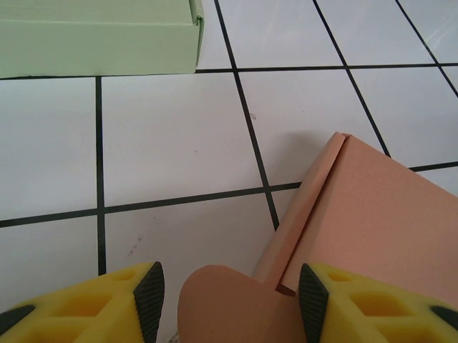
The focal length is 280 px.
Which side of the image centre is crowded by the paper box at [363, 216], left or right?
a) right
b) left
a

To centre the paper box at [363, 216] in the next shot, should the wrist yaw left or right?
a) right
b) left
a

